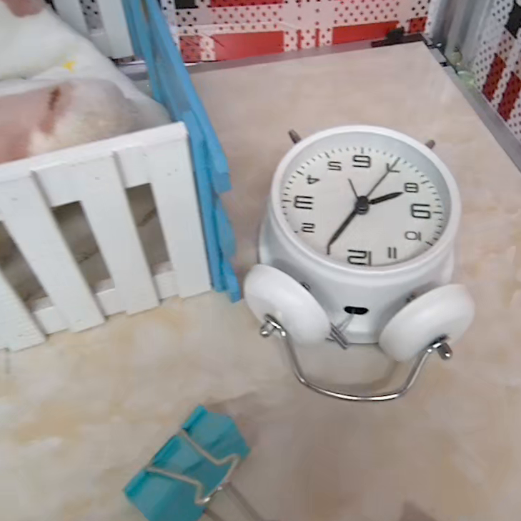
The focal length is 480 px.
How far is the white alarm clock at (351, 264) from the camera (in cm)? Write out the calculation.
True size: about 10.4 cm
Edge pixels: (246, 278), (453, 252)
Size in pixels = sqrt((453 - 246)^2 + (278 - 252)^2) = 209 px
Distance = focal length * true size / size in pixels = 480 * 10.4 / 209 = 23.9 cm
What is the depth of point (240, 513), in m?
0.218
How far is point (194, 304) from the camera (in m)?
0.282
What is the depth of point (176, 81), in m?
0.236
